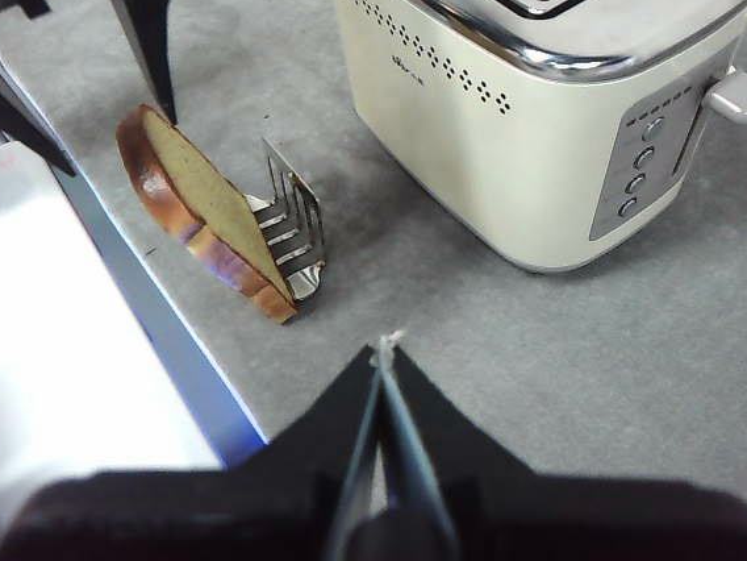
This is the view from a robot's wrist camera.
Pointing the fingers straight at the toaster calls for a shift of 7 centimetres to the right and 4 centimetres up.
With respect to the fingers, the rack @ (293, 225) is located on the left.
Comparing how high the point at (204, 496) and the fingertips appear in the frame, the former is lower.
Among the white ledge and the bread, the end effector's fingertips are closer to the bread.
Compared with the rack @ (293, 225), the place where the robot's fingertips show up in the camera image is lower.
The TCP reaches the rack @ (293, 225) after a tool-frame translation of 7 centimetres to the left, 8 centimetres down and 30 centimetres forward.
